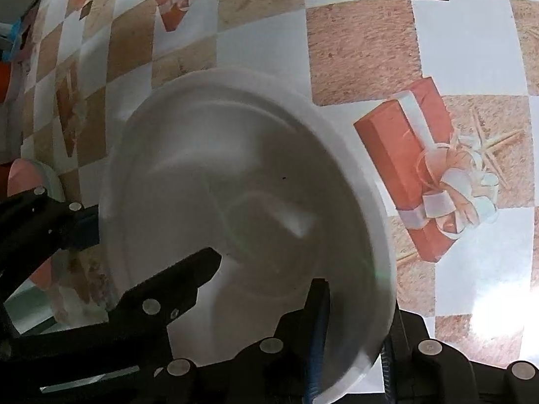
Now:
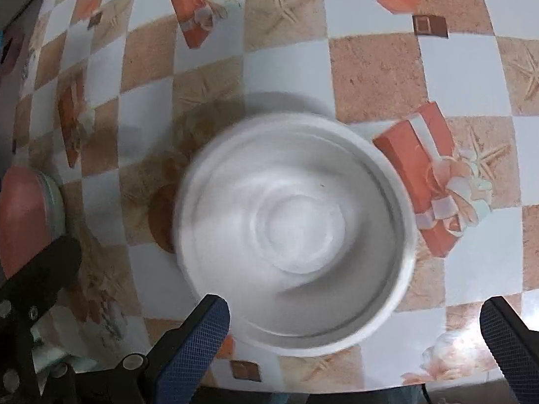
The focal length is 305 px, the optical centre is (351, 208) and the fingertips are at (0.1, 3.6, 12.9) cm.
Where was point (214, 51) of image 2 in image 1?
[189, 33]
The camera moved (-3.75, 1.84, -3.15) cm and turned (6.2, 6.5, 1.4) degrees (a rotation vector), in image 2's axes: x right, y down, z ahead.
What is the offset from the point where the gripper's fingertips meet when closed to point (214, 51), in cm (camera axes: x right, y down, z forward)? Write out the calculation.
Same point in image 1: (189, 33)
Lens distortion: too large to triangulate
Depth by eye: about 22.3 cm
Right of the camera: about -12.2 cm
Down from the camera: about -13.9 cm
Offset = (right, down, depth) - fingertips = (-12.2, -13.9, 22.3) - (0.1, 3.6, 12.9) = (-12.3, -17.5, 9.4) cm
Is that point where the fingertips would close? no
